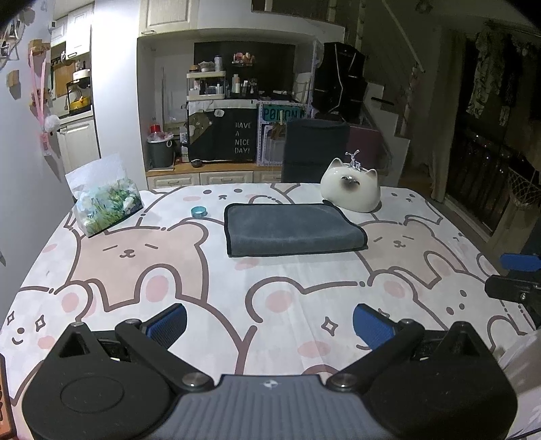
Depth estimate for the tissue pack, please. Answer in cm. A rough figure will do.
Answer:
Along the camera's viewing axis, the tissue pack is 51 cm out.
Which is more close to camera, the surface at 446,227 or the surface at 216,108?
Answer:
Of the surface at 446,227 and the surface at 216,108, the lower depth value goes to the surface at 446,227.
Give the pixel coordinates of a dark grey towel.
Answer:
293,230
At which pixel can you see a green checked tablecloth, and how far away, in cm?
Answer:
No green checked tablecloth in view, so I can't say.
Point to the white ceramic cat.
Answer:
351,188
